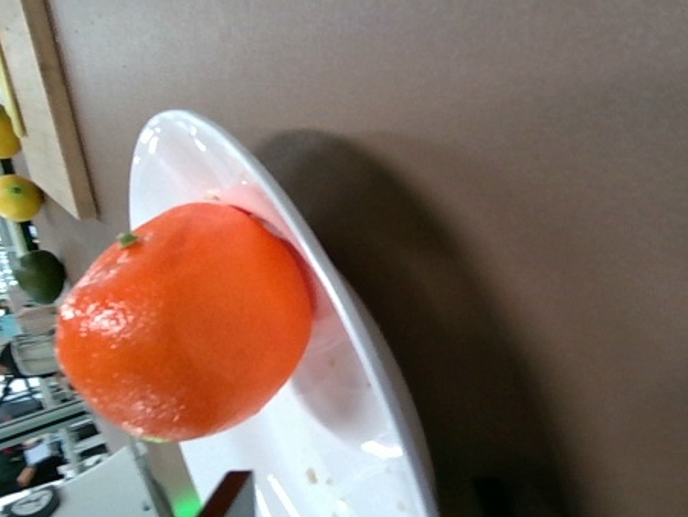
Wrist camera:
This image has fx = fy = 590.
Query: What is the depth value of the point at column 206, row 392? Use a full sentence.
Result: The point at column 206, row 392 lies at roughly 0.157 m from the camera.
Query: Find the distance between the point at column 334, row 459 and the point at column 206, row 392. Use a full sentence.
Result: The actual distance between the point at column 334, row 459 and the point at column 206, row 392 is close to 0.069 m.
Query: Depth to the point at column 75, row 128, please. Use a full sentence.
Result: From the viewpoint of this photo, the point at column 75, row 128 is 0.509 m away.
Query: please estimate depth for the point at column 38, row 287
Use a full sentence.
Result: From the viewpoint of this photo, the point at column 38, row 287 is 0.922 m away.
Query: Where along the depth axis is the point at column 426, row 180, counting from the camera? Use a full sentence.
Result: The camera is separated from the point at column 426, row 180 by 0.133 m.
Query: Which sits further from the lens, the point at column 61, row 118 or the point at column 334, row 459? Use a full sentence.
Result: From the camera's viewpoint, the farther of the point at column 334, row 459 and the point at column 61, row 118 is the point at column 61, row 118.
